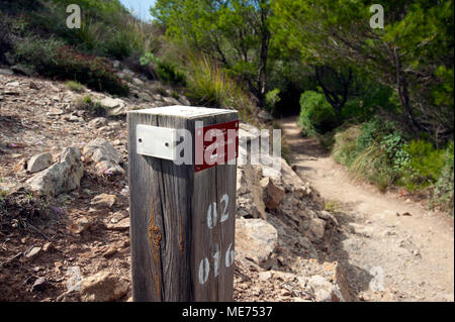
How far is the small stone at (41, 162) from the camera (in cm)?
299.8
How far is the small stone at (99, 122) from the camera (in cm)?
445.7
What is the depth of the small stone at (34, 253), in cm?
227.0
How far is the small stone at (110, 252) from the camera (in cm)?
241.8
